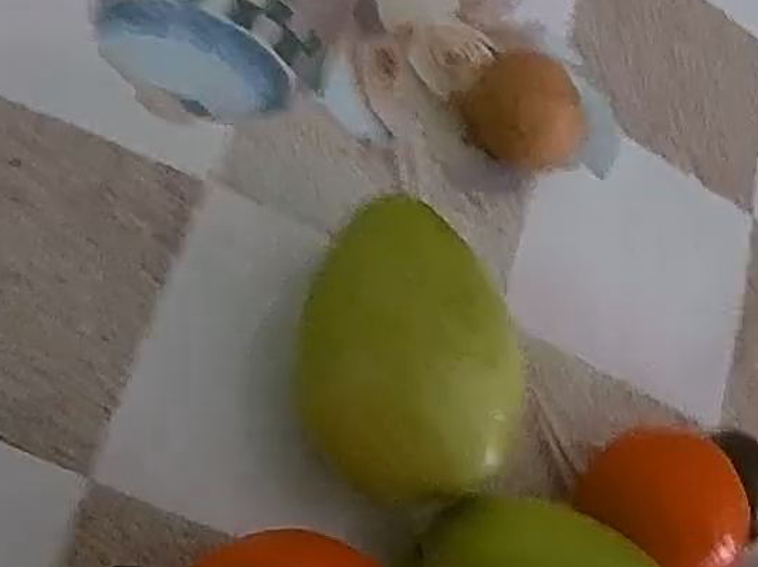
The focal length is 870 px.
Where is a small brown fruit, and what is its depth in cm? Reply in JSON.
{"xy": [521, 108], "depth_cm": 16.4}
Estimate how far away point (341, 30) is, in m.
0.180
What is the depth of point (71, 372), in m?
0.150
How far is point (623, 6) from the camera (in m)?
0.204
